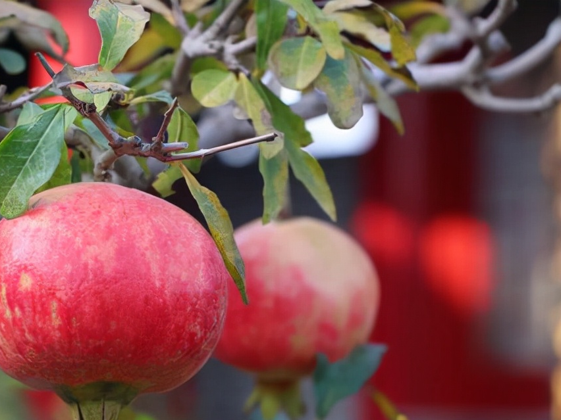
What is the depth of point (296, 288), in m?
0.939
